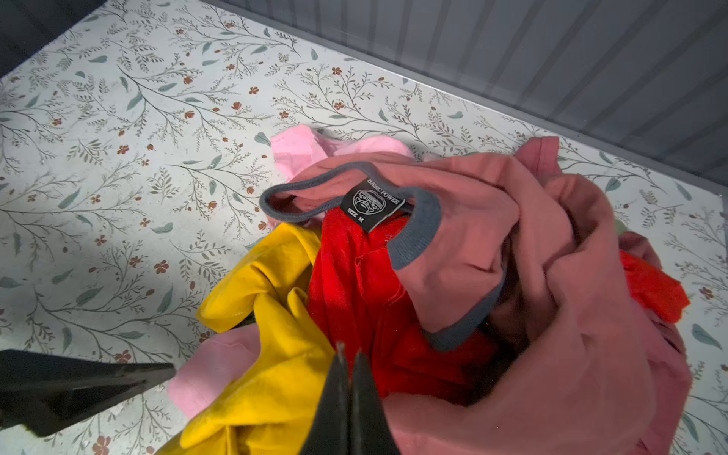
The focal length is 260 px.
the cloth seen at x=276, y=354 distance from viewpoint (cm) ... 13.8
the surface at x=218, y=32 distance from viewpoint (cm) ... 48.3
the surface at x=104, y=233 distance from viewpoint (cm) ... 33.4
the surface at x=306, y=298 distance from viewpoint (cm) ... 17.5
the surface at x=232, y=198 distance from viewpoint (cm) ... 35.5
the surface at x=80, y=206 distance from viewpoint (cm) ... 34.7
